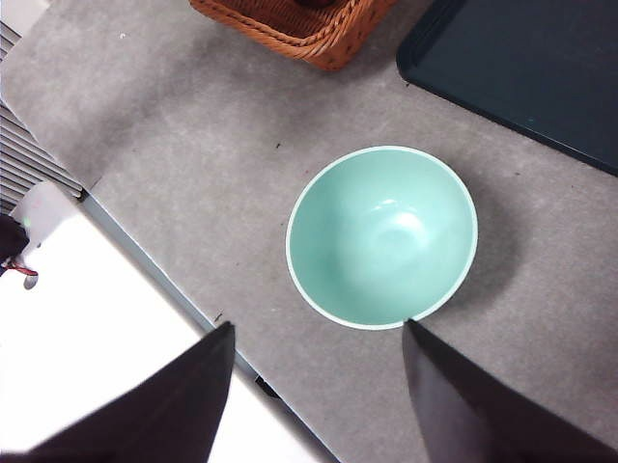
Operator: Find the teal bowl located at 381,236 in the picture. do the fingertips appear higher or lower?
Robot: Lower.
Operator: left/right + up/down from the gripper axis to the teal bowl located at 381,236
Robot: Right 4.7 cm / down 4.6 cm.
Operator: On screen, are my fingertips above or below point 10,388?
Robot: Above.
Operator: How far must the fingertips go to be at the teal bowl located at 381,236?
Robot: ~19.8 cm.
